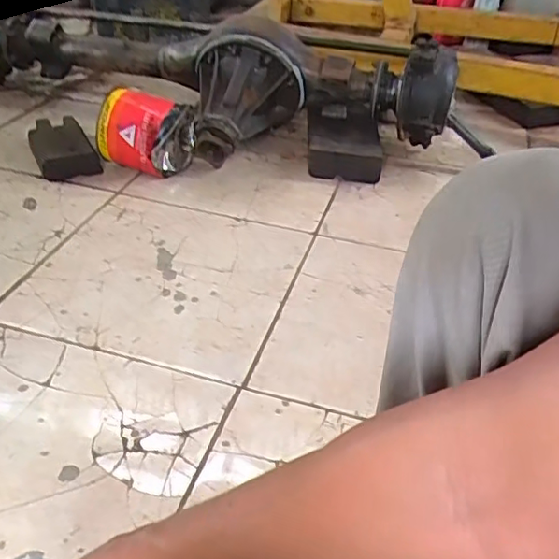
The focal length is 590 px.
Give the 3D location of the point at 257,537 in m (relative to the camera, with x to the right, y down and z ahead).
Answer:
(-0.010, 0.121, 0.277)

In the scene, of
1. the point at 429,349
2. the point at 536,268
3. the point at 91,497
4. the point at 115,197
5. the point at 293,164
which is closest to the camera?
the point at 536,268

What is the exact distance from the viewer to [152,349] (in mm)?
813

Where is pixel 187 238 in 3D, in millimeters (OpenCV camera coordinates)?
(-158, -70, 1015)

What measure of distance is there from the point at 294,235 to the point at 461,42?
930 mm

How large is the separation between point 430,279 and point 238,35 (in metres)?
0.981

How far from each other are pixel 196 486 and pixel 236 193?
0.620 meters

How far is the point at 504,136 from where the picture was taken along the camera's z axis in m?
1.485

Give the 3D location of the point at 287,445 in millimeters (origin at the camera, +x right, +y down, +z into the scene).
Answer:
(9, 196, 702)

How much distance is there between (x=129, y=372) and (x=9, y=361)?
157 mm

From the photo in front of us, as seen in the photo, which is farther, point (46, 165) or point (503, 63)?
point (503, 63)

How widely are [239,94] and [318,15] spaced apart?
1.940ft

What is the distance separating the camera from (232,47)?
1.142m

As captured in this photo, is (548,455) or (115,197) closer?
(548,455)

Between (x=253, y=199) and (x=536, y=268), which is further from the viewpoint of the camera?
(x=253, y=199)

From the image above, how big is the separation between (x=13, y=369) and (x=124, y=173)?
0.505m

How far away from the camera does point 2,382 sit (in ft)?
2.435

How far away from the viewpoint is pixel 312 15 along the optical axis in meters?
1.610

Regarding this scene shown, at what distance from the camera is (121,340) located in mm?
821

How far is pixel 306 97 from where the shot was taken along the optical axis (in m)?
1.276

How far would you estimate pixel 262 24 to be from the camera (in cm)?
111.8

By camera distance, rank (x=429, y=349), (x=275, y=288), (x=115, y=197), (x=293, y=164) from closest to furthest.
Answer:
(x=429, y=349)
(x=275, y=288)
(x=115, y=197)
(x=293, y=164)

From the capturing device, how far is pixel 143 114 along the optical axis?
3.554 ft
